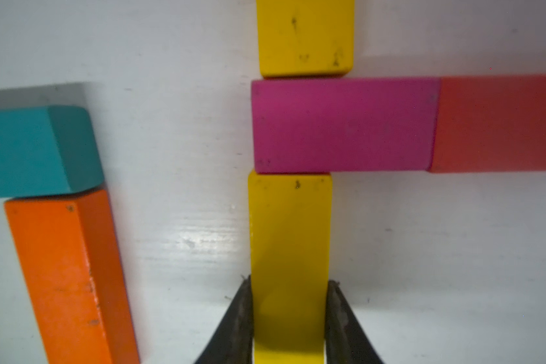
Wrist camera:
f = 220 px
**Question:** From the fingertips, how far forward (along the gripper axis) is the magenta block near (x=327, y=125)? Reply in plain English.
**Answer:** In the pointing direction, the distance still to close between the jaws and the magenta block is 1.0 centimetres.

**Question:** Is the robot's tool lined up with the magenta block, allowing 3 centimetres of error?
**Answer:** no

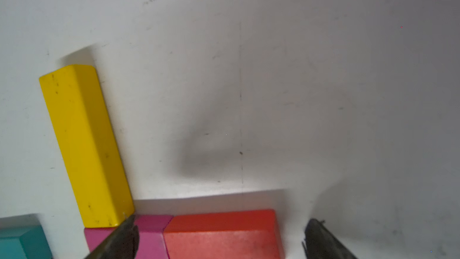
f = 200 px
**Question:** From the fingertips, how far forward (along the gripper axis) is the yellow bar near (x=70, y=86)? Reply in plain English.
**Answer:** In the pointing direction, the distance still to close between the jaws and the yellow bar near (x=70, y=86) is 4.2 centimetres.

